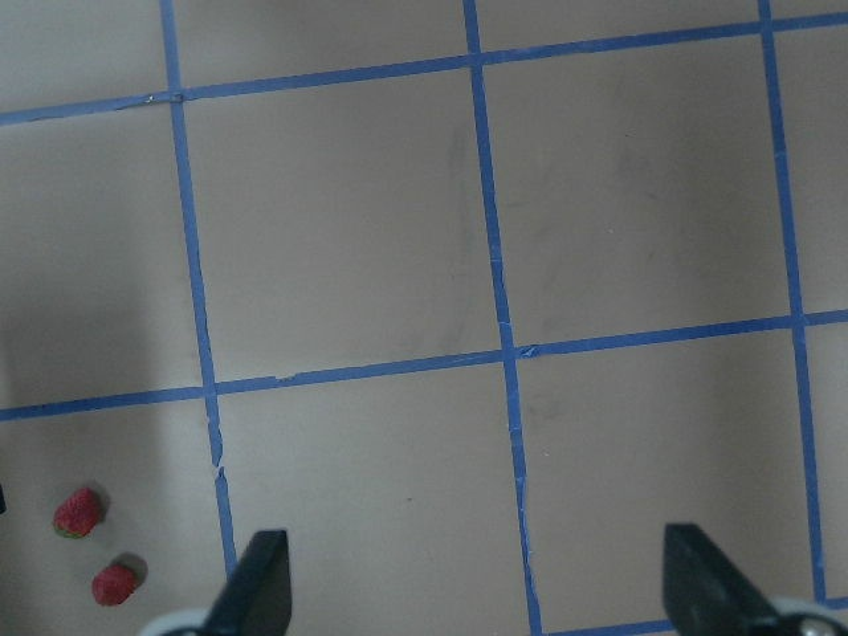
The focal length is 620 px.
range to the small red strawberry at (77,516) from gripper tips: 43.3 cm
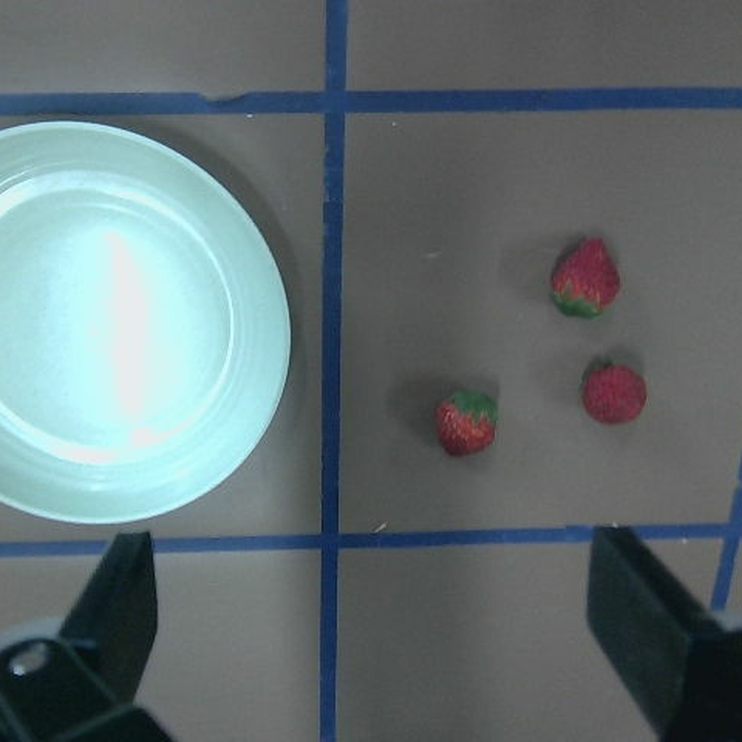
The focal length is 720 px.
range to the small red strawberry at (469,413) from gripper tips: 22.0 cm
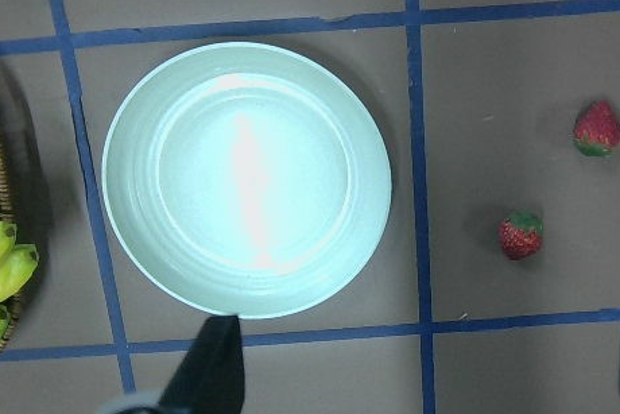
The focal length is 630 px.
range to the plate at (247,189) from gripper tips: 31.5 cm
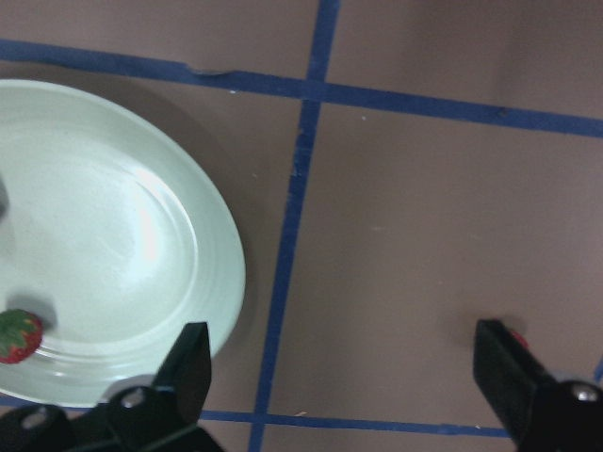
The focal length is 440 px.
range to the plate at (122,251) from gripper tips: 14.8 cm
